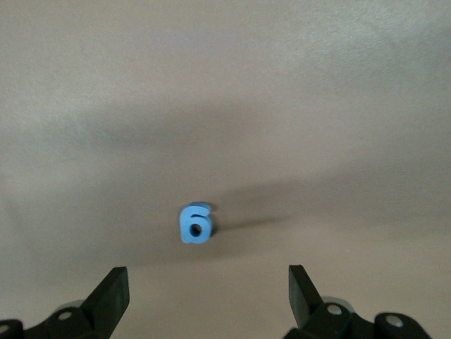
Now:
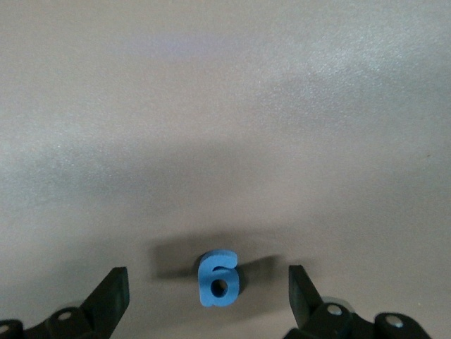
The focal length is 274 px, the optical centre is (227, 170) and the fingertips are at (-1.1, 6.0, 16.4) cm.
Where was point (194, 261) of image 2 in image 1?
[177, 210]
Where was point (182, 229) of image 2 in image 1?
[169, 185]
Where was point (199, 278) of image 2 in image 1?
[180, 222]
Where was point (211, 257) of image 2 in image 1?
[190, 208]
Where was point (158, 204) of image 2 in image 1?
[153, 161]
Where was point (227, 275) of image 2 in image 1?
[201, 221]
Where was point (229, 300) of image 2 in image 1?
[203, 239]
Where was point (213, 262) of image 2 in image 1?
[192, 211]
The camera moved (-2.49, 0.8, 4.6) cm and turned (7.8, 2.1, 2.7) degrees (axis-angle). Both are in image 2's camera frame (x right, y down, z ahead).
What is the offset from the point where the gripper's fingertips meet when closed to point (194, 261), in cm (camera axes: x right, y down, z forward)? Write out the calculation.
Match in image 1: (177, 210)
Lens distortion: small
Corrected for the turn = (177, 210) rotated by (-7.8, -2.1, -2.7) degrees = (168, 252)
Shift in x = 168 - 194 = -26 px
Pixels from centre = 168 - 227 = -59 px
Depth = (focal length · move right - pixels from centre · move ahead) / shift = (274 · (-2.49) - (-59) · 4.6) / (-26) = (-682.26 - (-271.4)) / (-26) = -410.86 / (-26) = 15.8 cm
Right of the camera = (x - centre x) · depth / focal length = (194 - 227) · 15.8 / 274 = -1.9 cm
Down from the camera = (y - centre y) · depth / focal length = (261 - 170) · 15.8 / 274 = 5.2 cm
Offset = (right, down, depth) - fingertips = (-1.9, 5.2, 15.8) - (-1.1, 6.0, 16.4) = (-0.8, -0.8, -0.6) cm
Between the fingers? yes
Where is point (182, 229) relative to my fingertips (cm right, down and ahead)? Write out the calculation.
Match in image 1: (169, 185)
Lens distortion: small
Corrected for the turn = (169, 185) rotated by (-7.8, -2.1, -2.7) degrees = (159, 226)
Shift in x = 159 - 182 = -23 px
Pixels from centre = 159 - 227 = -68 px
Depth = (focal length · move right - pixels from centre · move ahead) / shift = (274 · (-2.49) - (-68) · 4.6) / (-23) = (-682.26 - (-312.8)) / (-23) = -369.46 / (-23) = 16.1 cm
Right of the camera = (x - centre x) · depth / focal length = (182 - 227) · 16.1 / 274 = -2.6 cm
Down from the camera = (y - centre y) · depth / focal length = (229 - 170) · 16.1 / 274 = 3.5 cm
Offset = (right, down, depth) - fingertips = (-2.6, 3.5, 16.1) - (-1.1, 6.0, 16.4) = (-1.5, -2.5, -0.3) cm
Between the fingers? no
